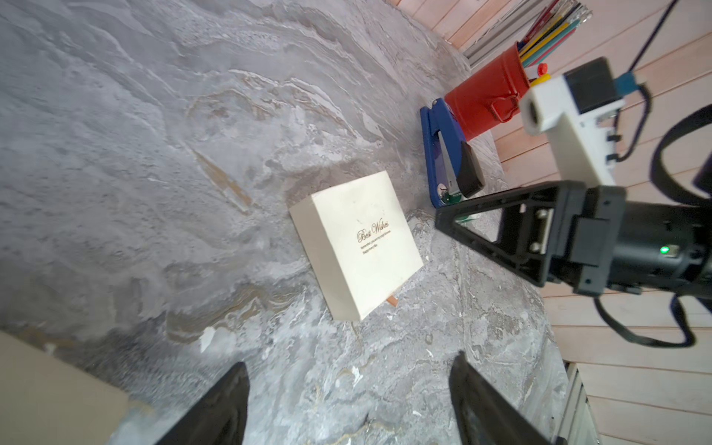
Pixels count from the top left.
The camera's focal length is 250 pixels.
**In which direction and by how much should the end effector translate sideways to align with the blue stapler at (443,162) in cm? No need to be exact.**
right by 13

**The blue stapler at (443,162) — how far ahead of the fingertips along the approach axis in cm? No need to be exact.**
29

